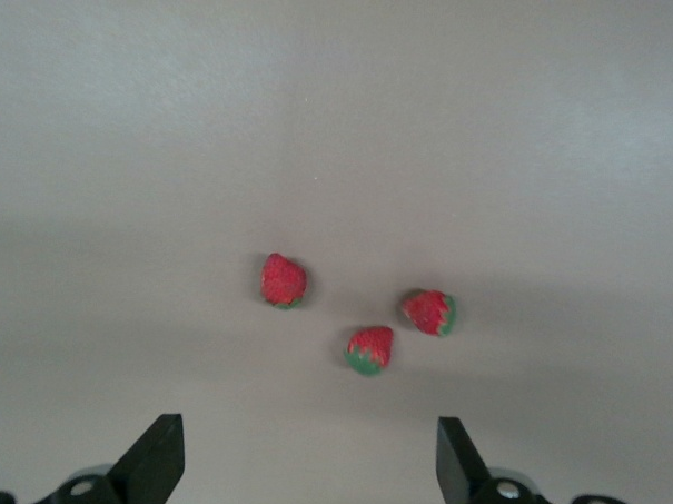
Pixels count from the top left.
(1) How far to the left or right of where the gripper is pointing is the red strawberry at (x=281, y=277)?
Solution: Left: 28 millimetres.
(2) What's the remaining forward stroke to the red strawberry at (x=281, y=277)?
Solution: 127 millimetres.
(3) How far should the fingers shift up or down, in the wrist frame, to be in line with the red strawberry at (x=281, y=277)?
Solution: Up: 40 millimetres.
